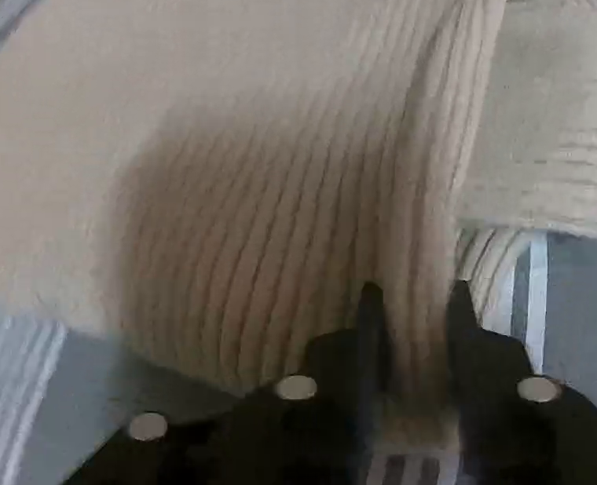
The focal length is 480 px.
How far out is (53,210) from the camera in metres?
0.188

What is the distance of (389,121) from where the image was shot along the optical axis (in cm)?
15.1

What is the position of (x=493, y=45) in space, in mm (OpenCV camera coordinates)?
(63, -65, 142)

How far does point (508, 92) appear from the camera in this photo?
0.135 metres

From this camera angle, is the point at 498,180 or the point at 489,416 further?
the point at 498,180

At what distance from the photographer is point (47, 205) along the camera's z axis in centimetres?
19.1

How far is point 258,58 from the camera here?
20.1 cm

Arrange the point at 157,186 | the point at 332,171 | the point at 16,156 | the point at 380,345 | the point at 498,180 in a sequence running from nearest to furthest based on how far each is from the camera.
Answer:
the point at 380,345 → the point at 498,180 → the point at 332,171 → the point at 157,186 → the point at 16,156

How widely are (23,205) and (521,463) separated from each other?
0.213 meters

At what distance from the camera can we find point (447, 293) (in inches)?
4.29

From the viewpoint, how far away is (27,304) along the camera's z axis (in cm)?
17.7

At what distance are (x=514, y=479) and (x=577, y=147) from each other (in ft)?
0.323

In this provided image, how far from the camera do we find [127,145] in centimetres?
19.4

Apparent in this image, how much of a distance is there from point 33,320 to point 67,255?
3.7 centimetres

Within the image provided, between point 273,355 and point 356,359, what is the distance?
44 millimetres

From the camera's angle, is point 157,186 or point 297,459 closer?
point 297,459

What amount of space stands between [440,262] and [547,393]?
1.78 inches

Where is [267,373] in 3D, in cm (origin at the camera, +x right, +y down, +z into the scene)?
(-0.9, 3.6, 13.0)

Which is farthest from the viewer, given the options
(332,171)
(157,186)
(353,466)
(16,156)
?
(16,156)

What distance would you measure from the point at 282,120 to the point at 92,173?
3.41 inches

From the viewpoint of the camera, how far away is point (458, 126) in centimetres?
12.6

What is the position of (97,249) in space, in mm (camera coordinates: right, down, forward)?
(-75, 5, 170)

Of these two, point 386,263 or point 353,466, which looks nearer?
point 353,466
